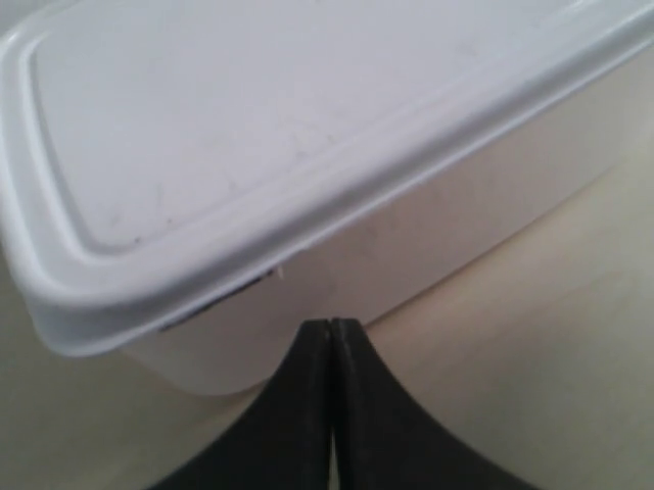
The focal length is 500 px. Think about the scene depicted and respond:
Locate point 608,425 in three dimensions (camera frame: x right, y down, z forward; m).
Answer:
(0.066, 0.048, 0.119)

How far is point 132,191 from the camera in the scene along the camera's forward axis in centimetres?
10.5

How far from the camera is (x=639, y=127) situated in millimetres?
150

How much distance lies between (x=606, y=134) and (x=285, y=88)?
8.8 centimetres

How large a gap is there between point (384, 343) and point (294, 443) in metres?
0.076

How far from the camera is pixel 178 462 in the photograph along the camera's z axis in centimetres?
13.2

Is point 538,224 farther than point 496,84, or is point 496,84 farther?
point 538,224

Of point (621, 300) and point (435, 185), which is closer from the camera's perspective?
point (435, 185)

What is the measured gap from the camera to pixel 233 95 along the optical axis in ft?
0.388

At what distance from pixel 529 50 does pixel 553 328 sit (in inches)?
2.84

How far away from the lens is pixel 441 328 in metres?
0.141

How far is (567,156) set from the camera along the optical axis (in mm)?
134

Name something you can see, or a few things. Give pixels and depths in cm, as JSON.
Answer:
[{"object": "container", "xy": [257, 133], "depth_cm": 10.9}]

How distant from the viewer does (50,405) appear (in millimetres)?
149

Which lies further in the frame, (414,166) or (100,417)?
(100,417)

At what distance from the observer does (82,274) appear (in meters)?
0.094

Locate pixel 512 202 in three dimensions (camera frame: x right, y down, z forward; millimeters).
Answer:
(50, -5, 134)

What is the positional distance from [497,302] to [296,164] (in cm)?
7.6
